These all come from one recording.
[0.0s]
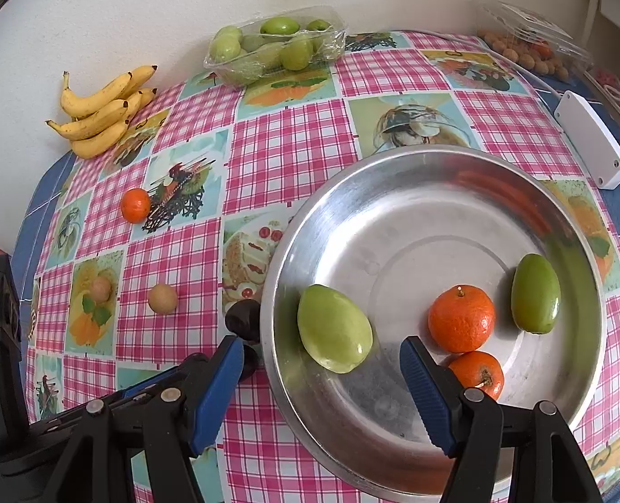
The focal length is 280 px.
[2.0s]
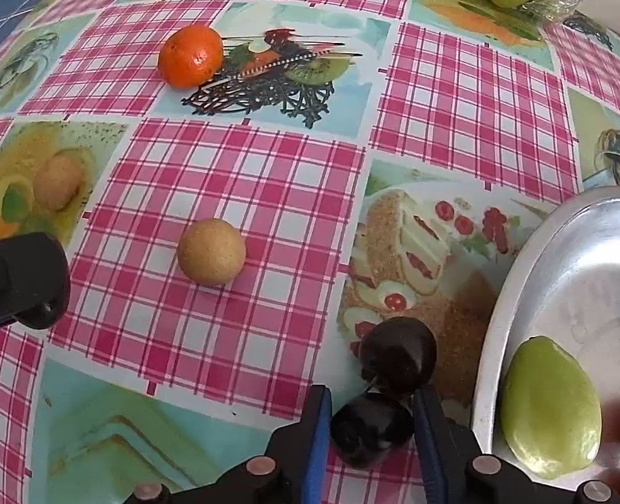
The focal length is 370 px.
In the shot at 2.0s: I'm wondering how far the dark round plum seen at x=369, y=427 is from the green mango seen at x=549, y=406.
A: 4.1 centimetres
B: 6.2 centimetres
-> B
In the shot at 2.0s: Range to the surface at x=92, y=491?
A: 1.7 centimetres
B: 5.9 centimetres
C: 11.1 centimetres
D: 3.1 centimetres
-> C
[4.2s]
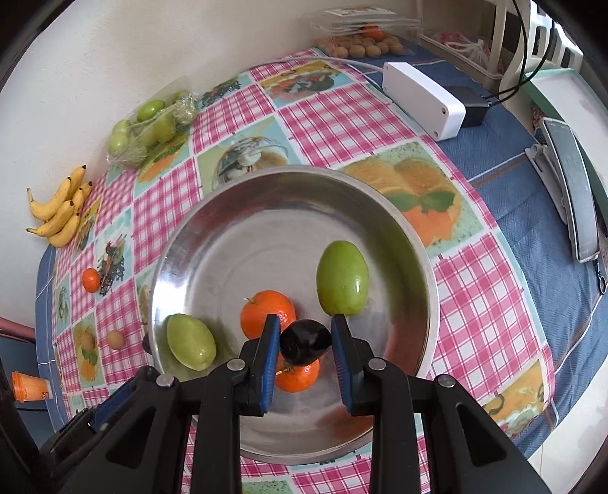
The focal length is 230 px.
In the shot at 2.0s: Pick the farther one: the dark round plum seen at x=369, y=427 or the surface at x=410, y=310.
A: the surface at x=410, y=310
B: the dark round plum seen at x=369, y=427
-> A
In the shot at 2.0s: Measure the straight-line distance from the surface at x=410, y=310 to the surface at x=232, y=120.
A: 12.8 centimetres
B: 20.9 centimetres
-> A
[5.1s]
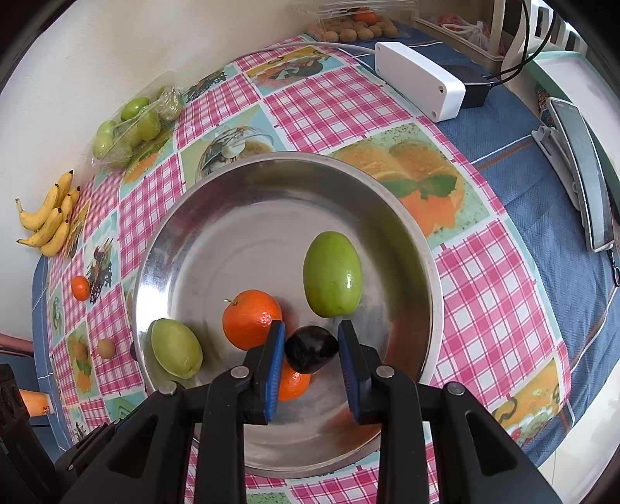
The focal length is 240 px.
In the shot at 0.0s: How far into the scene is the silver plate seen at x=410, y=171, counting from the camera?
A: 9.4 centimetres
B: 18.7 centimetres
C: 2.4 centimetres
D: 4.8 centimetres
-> B
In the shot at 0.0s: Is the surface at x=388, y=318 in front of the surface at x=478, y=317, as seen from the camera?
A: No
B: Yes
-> A
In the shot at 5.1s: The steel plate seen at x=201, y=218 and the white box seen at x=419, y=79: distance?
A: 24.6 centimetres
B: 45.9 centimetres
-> A
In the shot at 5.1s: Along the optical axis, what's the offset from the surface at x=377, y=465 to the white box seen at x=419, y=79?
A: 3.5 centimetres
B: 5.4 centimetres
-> A
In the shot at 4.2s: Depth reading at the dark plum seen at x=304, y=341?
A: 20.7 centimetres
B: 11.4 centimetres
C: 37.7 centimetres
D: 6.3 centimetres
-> B
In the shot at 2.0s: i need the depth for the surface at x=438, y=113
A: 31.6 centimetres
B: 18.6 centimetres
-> B
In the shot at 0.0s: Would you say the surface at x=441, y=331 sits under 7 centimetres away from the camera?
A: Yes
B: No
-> B
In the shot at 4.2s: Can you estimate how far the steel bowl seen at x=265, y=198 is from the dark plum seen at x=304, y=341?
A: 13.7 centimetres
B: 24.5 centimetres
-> A
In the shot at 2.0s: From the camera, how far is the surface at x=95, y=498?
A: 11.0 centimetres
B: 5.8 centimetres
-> A
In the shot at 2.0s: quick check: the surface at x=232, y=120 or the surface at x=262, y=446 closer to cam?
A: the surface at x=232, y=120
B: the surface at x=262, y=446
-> B
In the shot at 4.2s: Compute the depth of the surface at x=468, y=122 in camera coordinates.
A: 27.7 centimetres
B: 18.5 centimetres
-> B
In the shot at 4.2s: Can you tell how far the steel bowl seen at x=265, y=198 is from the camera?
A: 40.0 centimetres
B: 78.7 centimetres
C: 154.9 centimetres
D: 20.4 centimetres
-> D
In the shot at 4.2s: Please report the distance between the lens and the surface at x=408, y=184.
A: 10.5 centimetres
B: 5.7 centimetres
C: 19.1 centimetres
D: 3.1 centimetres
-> C
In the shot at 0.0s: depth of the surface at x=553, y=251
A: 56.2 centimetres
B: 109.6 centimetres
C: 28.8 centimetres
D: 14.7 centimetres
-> D
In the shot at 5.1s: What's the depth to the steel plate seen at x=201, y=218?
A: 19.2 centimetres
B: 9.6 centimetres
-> A
